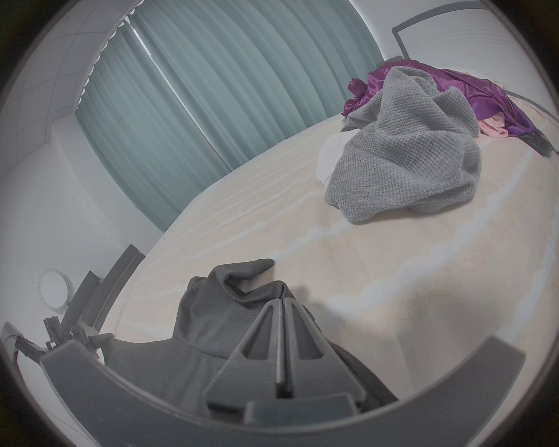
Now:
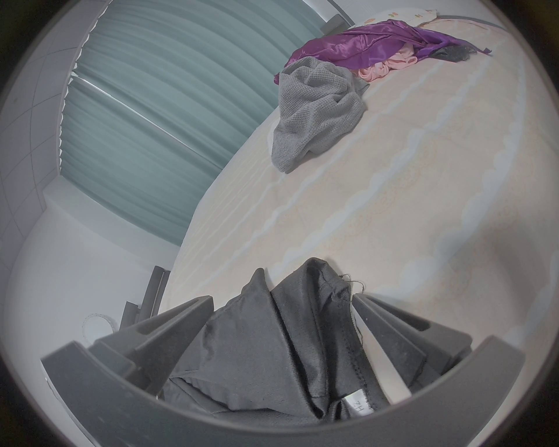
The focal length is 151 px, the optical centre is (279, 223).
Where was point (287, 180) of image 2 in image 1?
[355, 238]
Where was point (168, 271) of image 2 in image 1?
[142, 255]
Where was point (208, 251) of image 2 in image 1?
[183, 281]
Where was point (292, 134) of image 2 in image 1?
[393, 165]
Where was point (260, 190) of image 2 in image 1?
[291, 228]
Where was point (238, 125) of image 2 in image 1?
[264, 132]
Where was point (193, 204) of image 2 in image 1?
[190, 196]
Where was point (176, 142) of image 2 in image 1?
[195, 126]
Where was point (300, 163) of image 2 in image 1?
[383, 216]
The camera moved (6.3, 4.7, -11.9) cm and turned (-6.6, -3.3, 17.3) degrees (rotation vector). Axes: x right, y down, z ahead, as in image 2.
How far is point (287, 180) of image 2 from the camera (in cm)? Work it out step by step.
In image 1: (355, 238)
Lens distortion: too large to triangulate
Estimated depth ≈ 23.9 cm
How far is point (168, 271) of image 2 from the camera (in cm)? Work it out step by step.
In image 1: (142, 255)
Lens distortion: too large to triangulate
Estimated depth ≈ 190.0 cm
